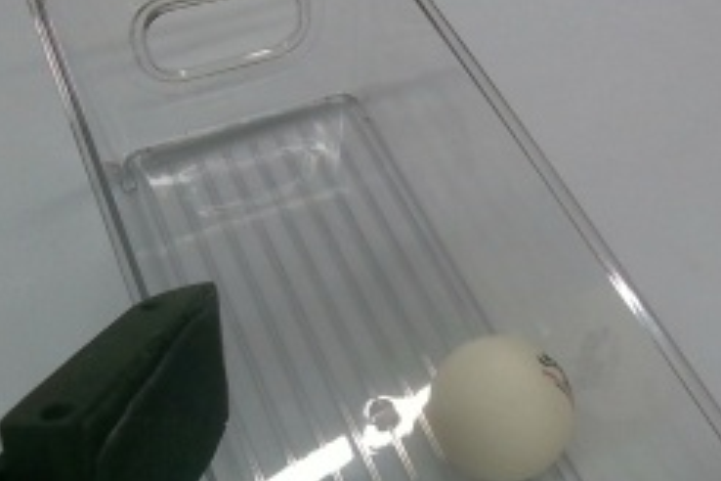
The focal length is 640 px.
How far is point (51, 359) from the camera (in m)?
0.191
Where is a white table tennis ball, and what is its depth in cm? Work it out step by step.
Location: (499, 397)
Endpoints: (469, 345), (534, 473)
Size in pixels = sqrt((534 - 469)^2 + (473 - 345)^2) = 144 px
True size ≈ 3.9 cm
Distance from the camera = focal length * true size / size in pixels = 640 * 3.9 / 144 = 17.3 cm
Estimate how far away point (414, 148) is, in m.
0.246
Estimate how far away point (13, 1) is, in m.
0.250
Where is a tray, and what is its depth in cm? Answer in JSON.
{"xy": [323, 177], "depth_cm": 23.4}
